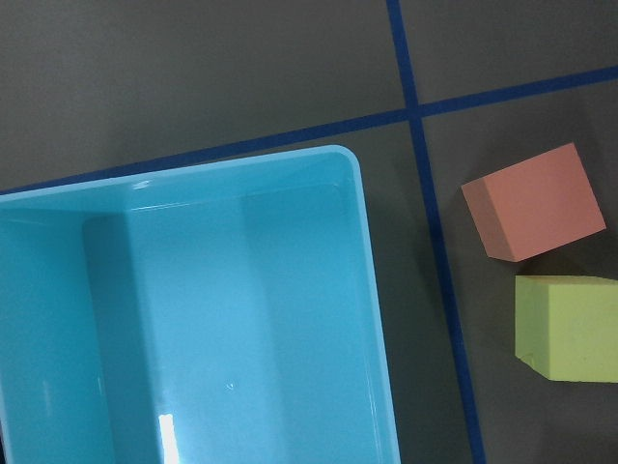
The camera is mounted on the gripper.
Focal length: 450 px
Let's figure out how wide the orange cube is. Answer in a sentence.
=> I'd say 81 mm.
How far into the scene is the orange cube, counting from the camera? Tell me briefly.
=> Estimated at 295 mm.
